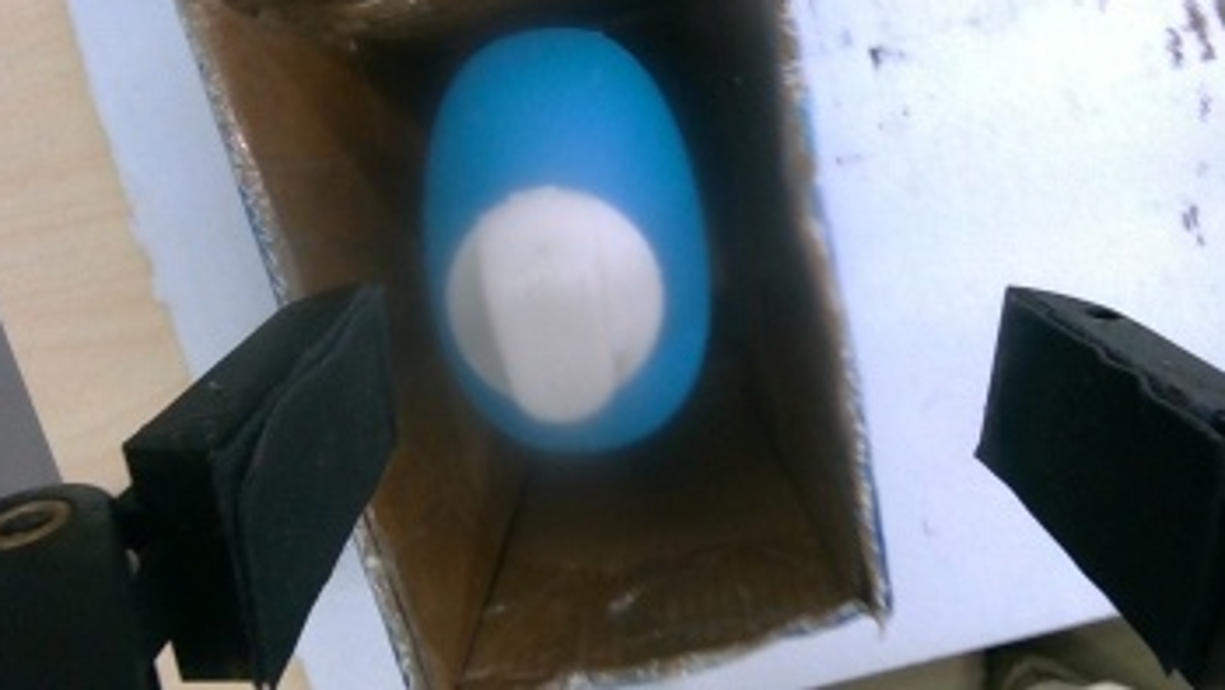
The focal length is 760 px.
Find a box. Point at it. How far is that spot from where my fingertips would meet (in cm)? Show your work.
Where the fingertips would meet: pixel (677, 321), depth: about 11.4 cm
Box: pixel (568, 569), depth: about 20.1 cm
Forward = object depth - fingertip depth = 20.1 - 11.4 = 8.7 cm
Right of the fingertips: about -2.1 cm
Down from the fingertips: about 7.2 cm
Straight-line distance = sqrt(forward^2 + right^2 + down^2) = sqrt(8.7^2 + (-2.1)^2 + 7.2^2) = 11.5 cm
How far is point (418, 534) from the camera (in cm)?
16.9
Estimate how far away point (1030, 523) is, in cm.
32.2
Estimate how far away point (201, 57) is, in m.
0.136
